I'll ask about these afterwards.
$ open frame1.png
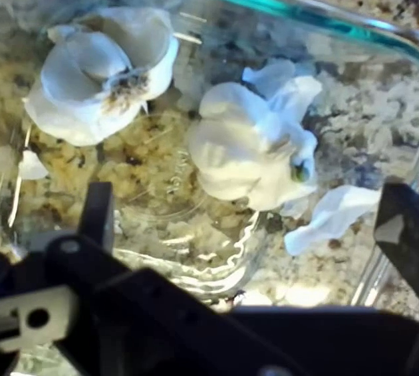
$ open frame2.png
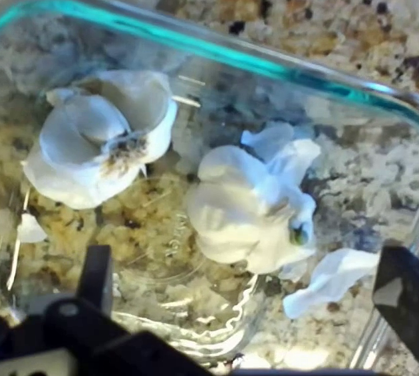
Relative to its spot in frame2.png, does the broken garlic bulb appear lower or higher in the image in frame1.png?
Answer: higher
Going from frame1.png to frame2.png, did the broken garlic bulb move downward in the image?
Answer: yes
